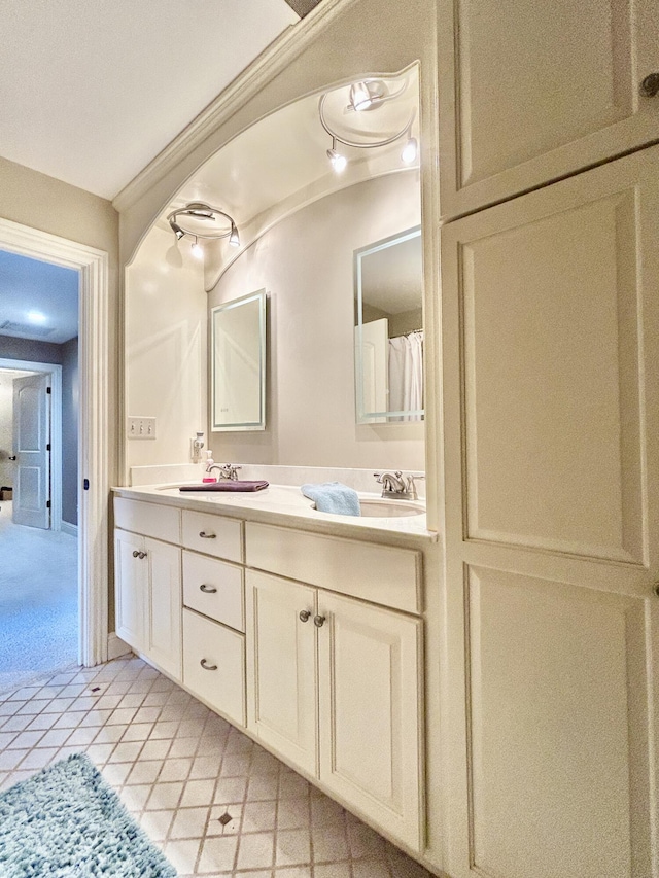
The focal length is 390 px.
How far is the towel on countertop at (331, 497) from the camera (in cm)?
152.1
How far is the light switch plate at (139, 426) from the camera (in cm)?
218.6
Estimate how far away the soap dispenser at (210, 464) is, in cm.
233.1
